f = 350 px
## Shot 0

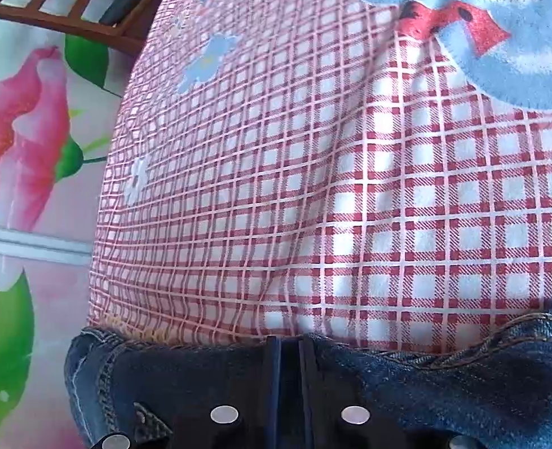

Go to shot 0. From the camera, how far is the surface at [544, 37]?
The camera is 9.0 centimeters from the surface at [544, 37].

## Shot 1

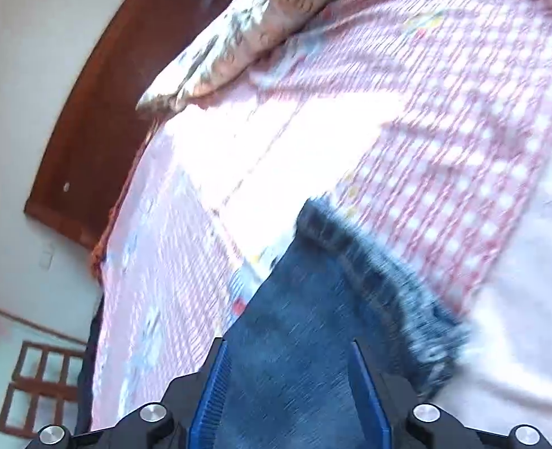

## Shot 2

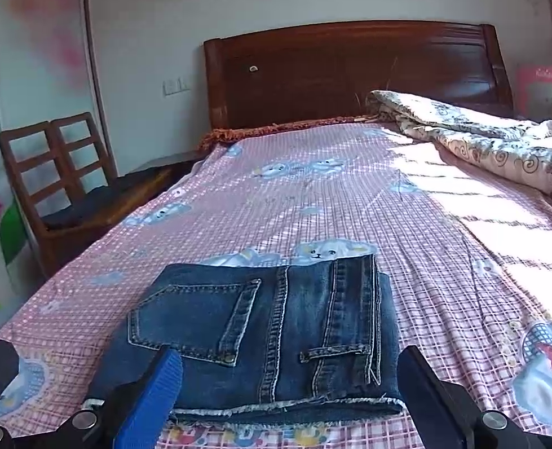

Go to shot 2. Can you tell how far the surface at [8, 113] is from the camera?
The surface at [8, 113] sits about 119.4 centimeters away.

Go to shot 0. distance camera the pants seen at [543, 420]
6.1 centimeters, roughly.

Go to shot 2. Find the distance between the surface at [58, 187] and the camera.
About 122.8 centimeters from the camera.

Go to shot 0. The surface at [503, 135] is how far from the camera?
About 9.9 centimeters from the camera.

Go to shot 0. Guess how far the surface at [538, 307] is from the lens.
8.1 centimeters or so.

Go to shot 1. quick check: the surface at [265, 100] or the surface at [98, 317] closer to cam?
The surface at [265, 100] is the nearer one.

